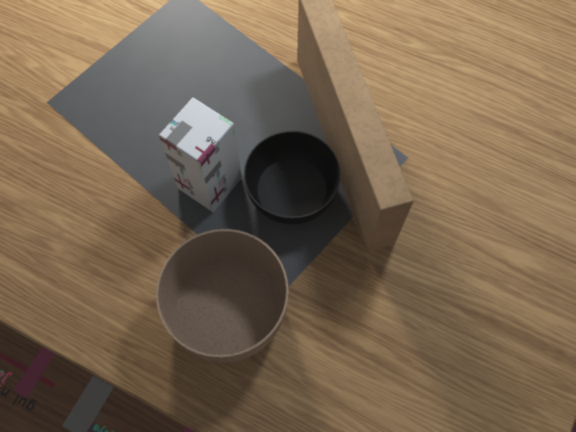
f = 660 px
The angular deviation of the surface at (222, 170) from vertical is 0 deg.
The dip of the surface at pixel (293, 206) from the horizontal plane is 0 deg.
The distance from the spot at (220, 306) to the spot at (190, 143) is 156 millimeters.
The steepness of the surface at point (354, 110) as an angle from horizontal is 0 deg.
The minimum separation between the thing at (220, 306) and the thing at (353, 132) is 86 millimeters.
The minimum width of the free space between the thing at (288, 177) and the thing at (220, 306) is 33 millimeters.
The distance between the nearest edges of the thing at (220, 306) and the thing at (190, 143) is 41 millimeters.
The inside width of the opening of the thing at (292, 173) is 89 millimeters.
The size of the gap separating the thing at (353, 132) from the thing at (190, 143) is 94 millimeters.
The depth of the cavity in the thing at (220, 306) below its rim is 55 millimeters.
